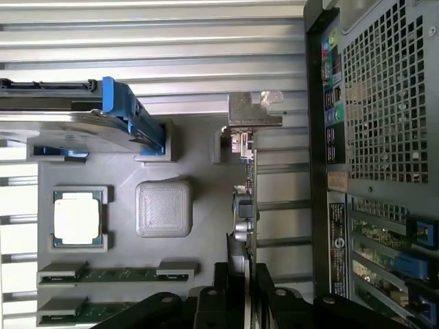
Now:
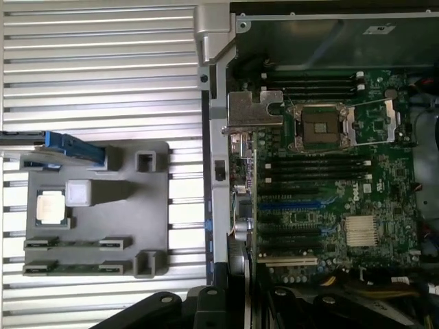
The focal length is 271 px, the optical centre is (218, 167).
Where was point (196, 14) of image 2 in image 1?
out of view
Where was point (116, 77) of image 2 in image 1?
[170, 17]
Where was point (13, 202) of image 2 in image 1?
[14, 209]
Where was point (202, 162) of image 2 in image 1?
[303, 149]
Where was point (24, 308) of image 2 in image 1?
out of view
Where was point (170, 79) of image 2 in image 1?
[252, 22]
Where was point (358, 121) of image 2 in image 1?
out of view
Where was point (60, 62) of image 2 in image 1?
out of view
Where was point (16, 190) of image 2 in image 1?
[19, 190]
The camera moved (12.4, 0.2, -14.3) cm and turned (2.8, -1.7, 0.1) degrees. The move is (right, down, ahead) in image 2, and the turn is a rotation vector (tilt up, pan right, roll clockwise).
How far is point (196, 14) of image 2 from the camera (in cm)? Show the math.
In image 1: out of view, so can't triangulate
Depth by eye ~ 27.2 cm
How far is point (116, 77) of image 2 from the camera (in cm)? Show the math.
In image 1: (170, 17)
Lens distortion: small
With the camera's turn undone = (170, 17) rotated by (-2.8, 1.7, -0.1) degrees = (179, 35)
Shift in x = 179 - 116 = 63 px
Pixels from centre = 179 - 218 = -39 px
Depth = (focal length * move right - pixels from centre * move ahead) / shift = (271 * 12.4 - (-39) * (-14.3)) / 63 = (3360.4 - 557.7) / 63 = 2802.7 / 63 = 44.5 cm
